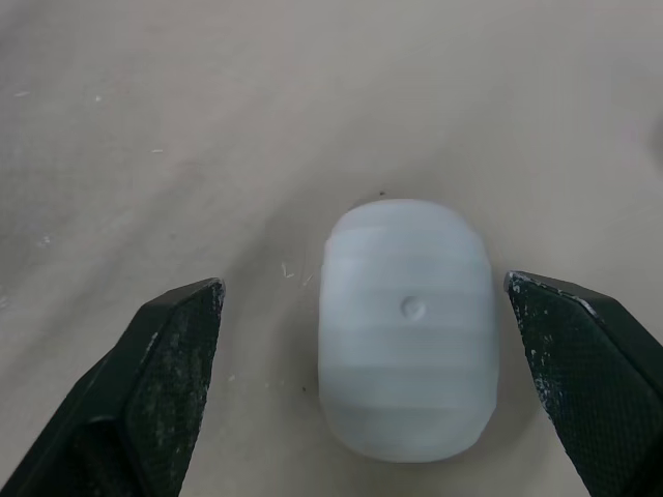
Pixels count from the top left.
Width of the white lid near (407, 331) please. Give it in centimeters. Answer in JSON.
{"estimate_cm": 4.0}
Give me a length estimate for the white lid near (407, 331). Give it in centimeters. Answer in JSON.
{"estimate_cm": 5.9}
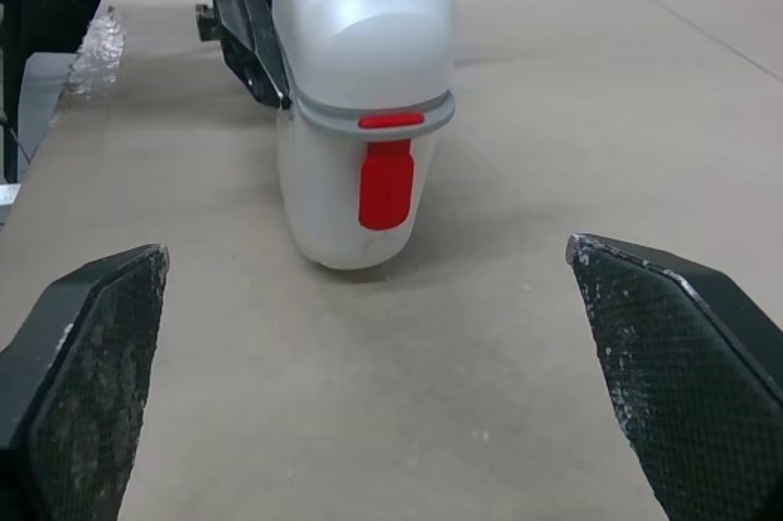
Width of the red latch near (390, 181) please. Give it in centimeters. Answer in JSON.
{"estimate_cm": 1.4}
